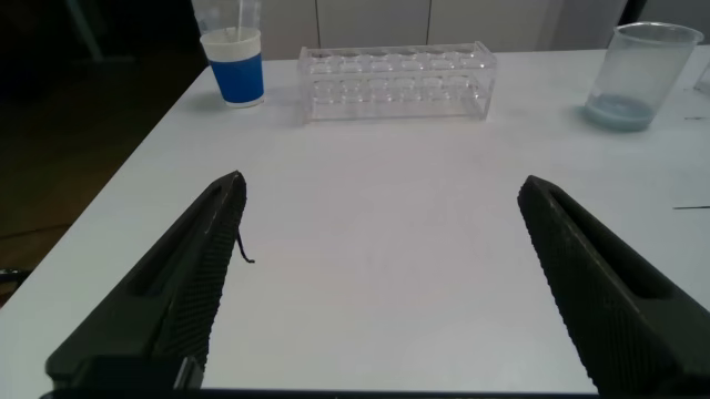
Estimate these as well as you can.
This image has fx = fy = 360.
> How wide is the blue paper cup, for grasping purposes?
6 centimetres
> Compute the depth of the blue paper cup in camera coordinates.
44 centimetres
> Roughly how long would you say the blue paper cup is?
10 centimetres
